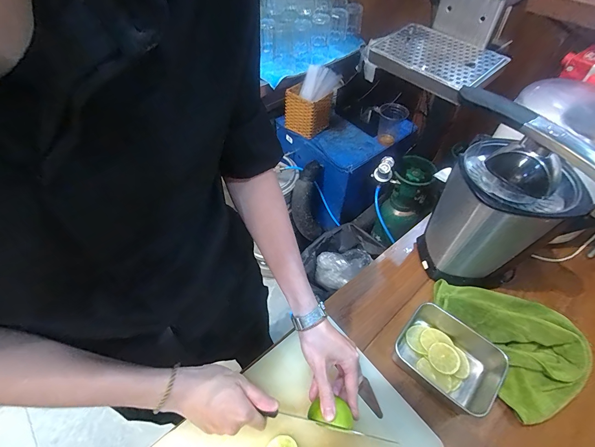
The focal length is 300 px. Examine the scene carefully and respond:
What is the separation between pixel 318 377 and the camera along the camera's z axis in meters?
0.387

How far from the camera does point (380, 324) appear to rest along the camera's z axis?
1.671 feet

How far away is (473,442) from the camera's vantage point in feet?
1.345

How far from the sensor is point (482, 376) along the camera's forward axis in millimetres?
464

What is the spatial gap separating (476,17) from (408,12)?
0.475 meters

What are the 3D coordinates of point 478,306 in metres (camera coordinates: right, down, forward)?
(0.308, 0.141, 0.512)

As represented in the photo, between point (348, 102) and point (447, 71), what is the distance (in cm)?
61.1

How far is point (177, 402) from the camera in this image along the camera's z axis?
0.347m

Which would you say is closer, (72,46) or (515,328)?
(72,46)

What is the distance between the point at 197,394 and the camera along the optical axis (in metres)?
0.349

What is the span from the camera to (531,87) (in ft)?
1.820

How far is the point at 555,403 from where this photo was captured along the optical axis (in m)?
0.431

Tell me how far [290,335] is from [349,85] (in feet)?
3.314

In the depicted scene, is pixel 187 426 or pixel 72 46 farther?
pixel 187 426

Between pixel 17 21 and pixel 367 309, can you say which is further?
pixel 367 309

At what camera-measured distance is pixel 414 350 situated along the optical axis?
1.567 ft

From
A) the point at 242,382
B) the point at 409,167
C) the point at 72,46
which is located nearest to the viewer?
the point at 72,46

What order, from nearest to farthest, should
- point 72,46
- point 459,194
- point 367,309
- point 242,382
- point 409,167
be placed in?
point 72,46 < point 242,382 < point 459,194 < point 367,309 < point 409,167

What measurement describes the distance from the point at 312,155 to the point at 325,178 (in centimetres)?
9.5

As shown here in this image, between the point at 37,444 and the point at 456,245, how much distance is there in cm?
148.0

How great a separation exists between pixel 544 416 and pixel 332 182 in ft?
2.674

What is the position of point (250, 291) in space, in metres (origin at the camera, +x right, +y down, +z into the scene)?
(-0.082, 0.118, 0.522)

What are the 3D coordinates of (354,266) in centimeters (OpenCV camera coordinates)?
(19.2, 14.5, 101.9)
